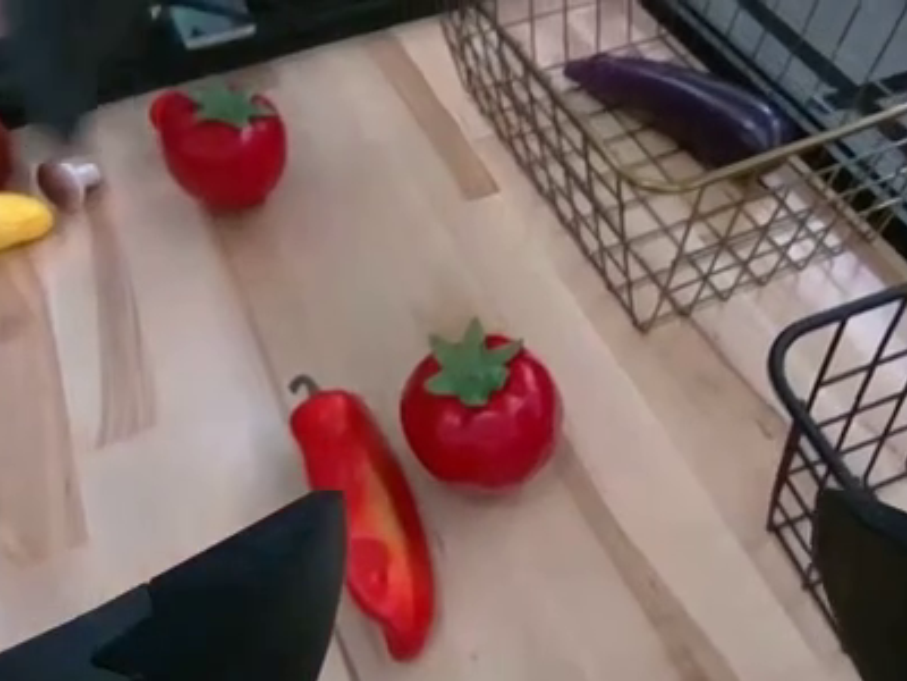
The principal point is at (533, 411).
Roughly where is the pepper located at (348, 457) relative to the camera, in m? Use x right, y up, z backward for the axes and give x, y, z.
(-0.077, -0.024, -0.316)

